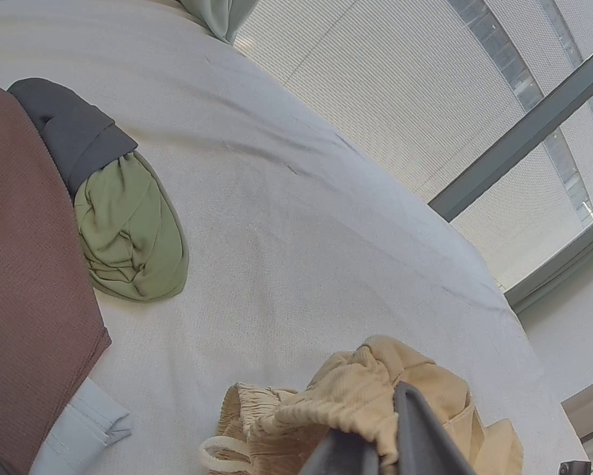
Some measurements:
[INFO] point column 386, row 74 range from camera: 105 centimeters
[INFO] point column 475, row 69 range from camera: 98 centimeters
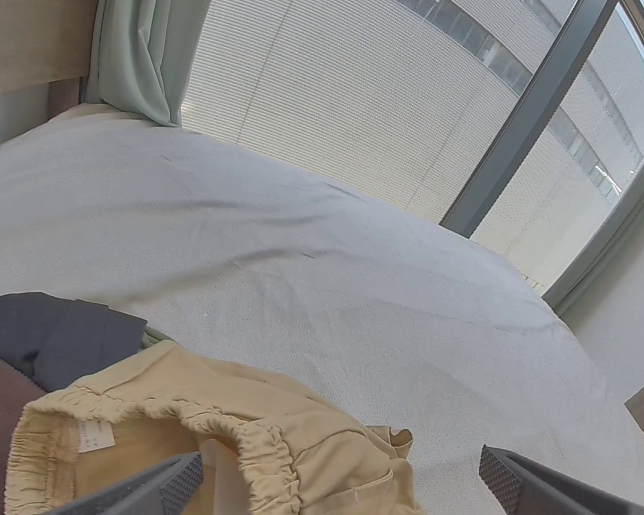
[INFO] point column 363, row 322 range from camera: 43 centimeters
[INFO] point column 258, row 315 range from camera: 35 centimeters
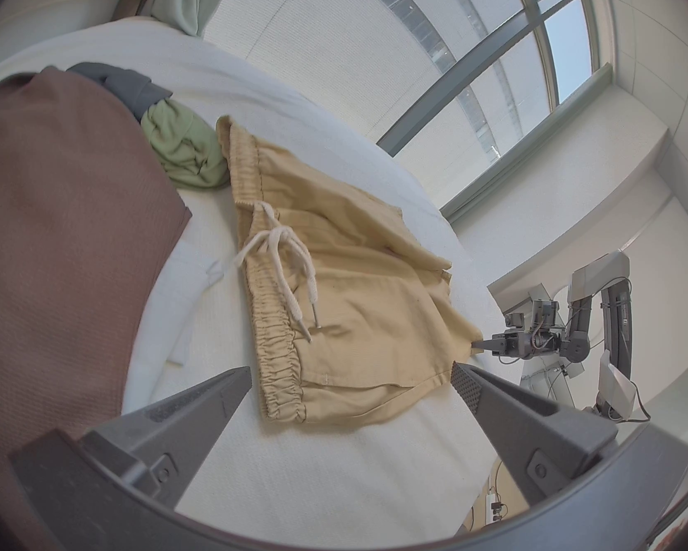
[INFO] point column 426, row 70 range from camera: 95 centimeters
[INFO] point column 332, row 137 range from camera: 61 centimeters
